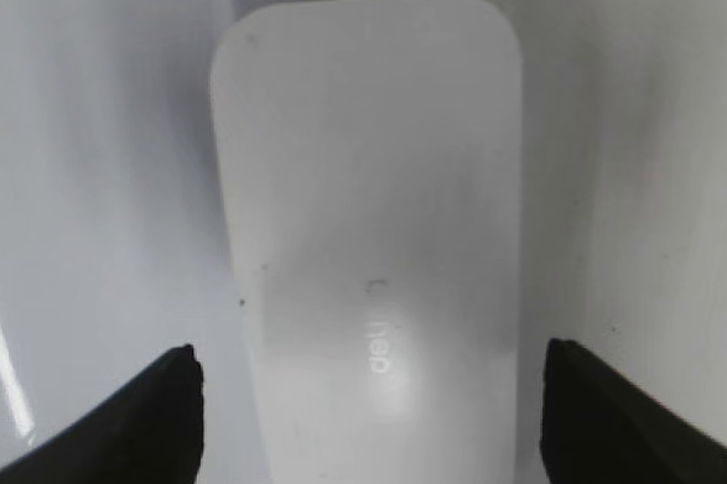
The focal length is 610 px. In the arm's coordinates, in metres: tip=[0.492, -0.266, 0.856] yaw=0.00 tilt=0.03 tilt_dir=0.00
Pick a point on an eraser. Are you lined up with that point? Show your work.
Eraser: pixel (369, 230)
Going straight down, the gripper lands at: (367, 332)
Error right in the image ≈ 0.001 m
Error up in the image ≈ 0.024 m
Image right, in the arm's axes = (cos(yaw), sin(yaw)) = (cos(0.00), sin(0.00)) = (1.000, 0.000)
Image up, in the arm's axes = (-sin(yaw), cos(yaw)) = (0.000, 1.000)
Move = error right × image right + error up × image up = 0.001 × (1.000, 0.000) + 0.024 × (0.000, 1.000) = (0.001, 0.024) m
New position = tip + move = (0.492, -0.266) + (0.001, 0.024) = (0.493, -0.242) m
Length of the move = √(0.001² + 0.024²) = 0.024 m
Lined up (within 0.02 m)? 0.024 ≥ 0.02, so no
